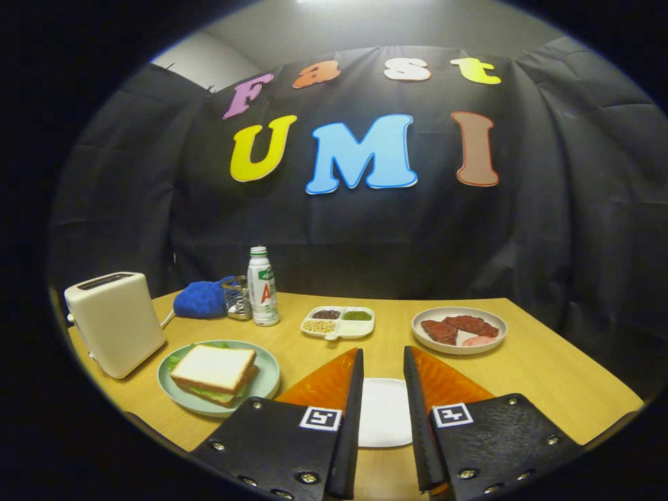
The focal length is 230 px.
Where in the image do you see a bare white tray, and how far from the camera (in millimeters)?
(383, 410), 203 millimeters

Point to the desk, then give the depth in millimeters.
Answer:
(543, 369), 200 millimeters

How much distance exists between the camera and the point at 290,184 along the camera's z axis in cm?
75.3

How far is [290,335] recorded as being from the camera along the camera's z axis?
451mm

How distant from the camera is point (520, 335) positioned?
0.34 m

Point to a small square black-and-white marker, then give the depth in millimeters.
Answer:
(320, 419), 62 millimeters

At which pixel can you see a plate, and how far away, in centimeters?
(265, 378), 27.3 centimeters

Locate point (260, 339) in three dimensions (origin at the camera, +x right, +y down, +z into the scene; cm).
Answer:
(-16.1, 20.6, 42.4)

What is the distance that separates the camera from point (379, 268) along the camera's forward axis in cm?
67.8

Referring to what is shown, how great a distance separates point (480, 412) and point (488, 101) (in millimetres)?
995

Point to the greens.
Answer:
(209,393)

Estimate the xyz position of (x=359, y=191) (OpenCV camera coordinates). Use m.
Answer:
(0.072, -0.206, 0.673)

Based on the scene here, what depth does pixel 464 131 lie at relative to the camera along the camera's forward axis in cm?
56.5

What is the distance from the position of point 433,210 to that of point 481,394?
633mm

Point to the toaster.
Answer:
(115, 321)

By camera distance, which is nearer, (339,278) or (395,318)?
(395,318)

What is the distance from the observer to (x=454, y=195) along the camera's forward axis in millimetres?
599

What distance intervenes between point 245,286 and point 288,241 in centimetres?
26.9

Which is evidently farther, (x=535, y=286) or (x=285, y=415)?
(x=535, y=286)

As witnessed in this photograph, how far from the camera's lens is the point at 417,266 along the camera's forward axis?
0.65 meters

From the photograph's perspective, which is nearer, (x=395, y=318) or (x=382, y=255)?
(x=395, y=318)

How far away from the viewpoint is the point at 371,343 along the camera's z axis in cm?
40.8

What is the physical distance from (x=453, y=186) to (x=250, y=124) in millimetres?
897
